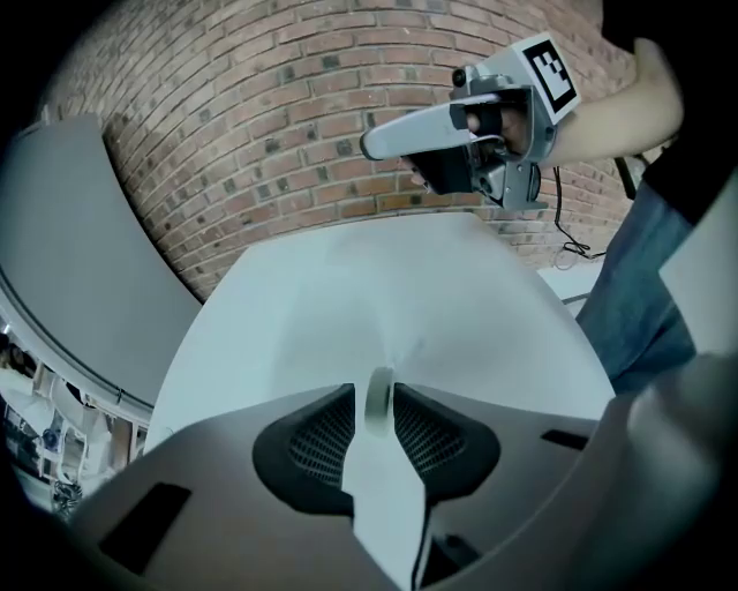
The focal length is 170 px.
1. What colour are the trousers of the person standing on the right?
The person's trousers are blue.
2. From the camera, how far is the tape measure at x=376, y=403 (centimeters)?
About 10.0 centimetres from the camera.
3. What's the distance to pixel x=454, y=379 from the camera position (centimeters)?
That's 14.2 centimetres.
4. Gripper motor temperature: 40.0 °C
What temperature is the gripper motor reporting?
40.0 °C
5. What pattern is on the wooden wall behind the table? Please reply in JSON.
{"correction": "The wall is not wooden; it is brick.", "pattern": "rows of bricks with pale mortar lines between them"}
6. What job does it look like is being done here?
Someone seems to be using hand-held grippers to handle a small pale object at a white table.
